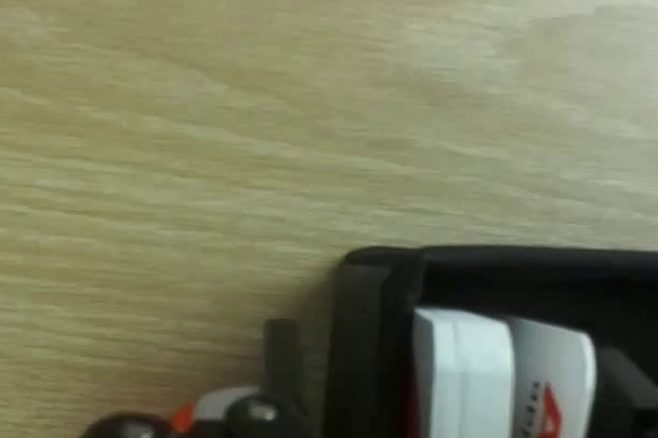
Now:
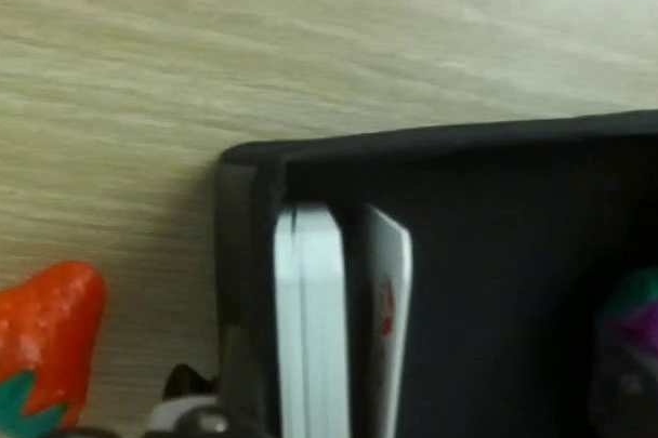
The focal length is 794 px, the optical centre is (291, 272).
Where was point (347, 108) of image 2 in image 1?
[500, 231]
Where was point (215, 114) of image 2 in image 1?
[364, 239]
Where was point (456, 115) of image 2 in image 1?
[617, 235]
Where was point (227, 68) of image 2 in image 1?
[374, 193]
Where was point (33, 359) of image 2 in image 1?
out of view
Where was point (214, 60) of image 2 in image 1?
[361, 185]
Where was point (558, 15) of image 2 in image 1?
out of view
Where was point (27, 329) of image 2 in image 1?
out of view
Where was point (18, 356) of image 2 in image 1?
out of view
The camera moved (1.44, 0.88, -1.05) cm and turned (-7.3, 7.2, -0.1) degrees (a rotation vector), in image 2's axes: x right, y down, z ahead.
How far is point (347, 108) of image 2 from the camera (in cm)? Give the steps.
In image 1: (500, 231)
Lens distortion: small
Without the rotation = (500, 231) rotated by (7.3, -7.2, 0.1) degrees = (398, 131)
Disparity in x = 398 - 347 = 51 px
Pixels from centre = 398 - 291 = 107 px
Depth = (focal length * move right - pixels from centre * move ahead) / disparity = (794 * 1.44 - 107 * (-1.05)) / 51 = (1143.36 - (-112.35)) / 51 = 1255.71 / 51 = 24.6 cm
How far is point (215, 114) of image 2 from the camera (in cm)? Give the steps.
In image 1: (364, 239)
Lens distortion: small
Without the rotation = (364, 239) rotated by (7.3, -7.2, 0.1) degrees = (264, 137)
Disparity in x = 264 - 215 = 49 px
Pixels from centre = 264 - 291 = -27 px
Depth = (focal length * move right - pixels from centre * move ahead) / disparity = (794 * 1.44 - (-27) * (-1.05)) / 49 = (1143.36 - 28.35) / 49 = 1115.01 / 49 = 22.8 cm
